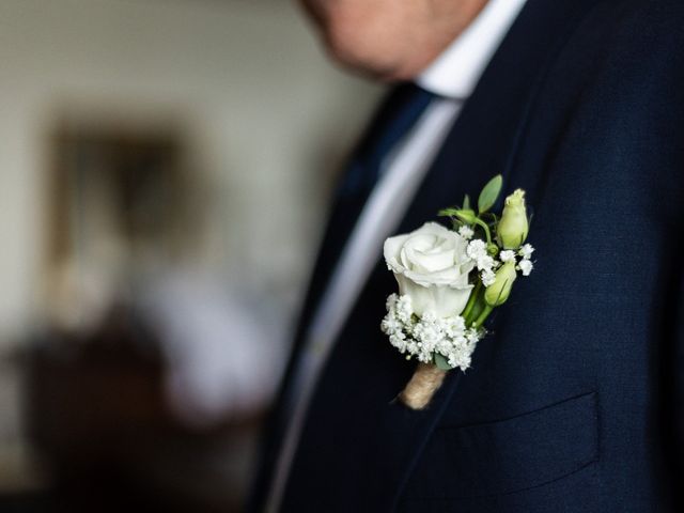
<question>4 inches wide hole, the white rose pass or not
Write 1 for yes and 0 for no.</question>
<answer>1</answer>
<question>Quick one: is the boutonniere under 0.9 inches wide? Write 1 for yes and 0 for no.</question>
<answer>0</answer>
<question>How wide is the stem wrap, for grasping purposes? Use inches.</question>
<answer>Roughly 0.5 inches.</answer>
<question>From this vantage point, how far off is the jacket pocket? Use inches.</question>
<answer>Somewhere near 22.8 inches.</answer>
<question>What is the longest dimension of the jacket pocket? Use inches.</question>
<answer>Estimated 3.5 inches.</answer>
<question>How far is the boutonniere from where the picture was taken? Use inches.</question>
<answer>The boutonniere sits about 22.2 inches away.</answer>
